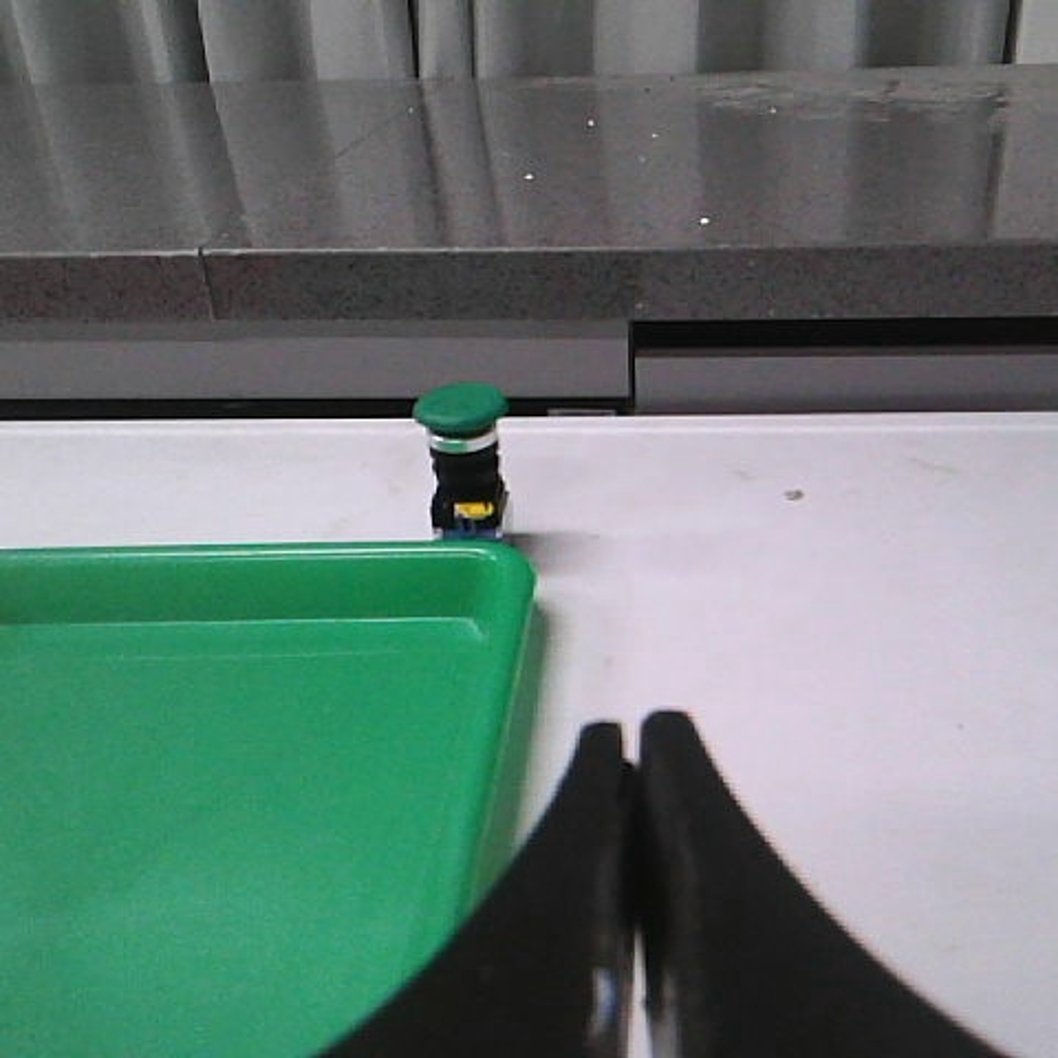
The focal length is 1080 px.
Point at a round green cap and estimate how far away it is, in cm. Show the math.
Position in the image: (461, 408)
Edges: (415, 409), (505, 409)
Size in the image = 505 - 415 = 90 px
Real size ≈ 3.7 cm
Depth = focal length * real size / size in the image = 1080 * 3.7 / 90 = 44.4 cm
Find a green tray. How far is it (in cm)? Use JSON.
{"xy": [217, 761], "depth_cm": 37.5}
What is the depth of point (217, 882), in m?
0.328
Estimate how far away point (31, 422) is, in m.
0.630
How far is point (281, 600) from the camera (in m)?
0.444
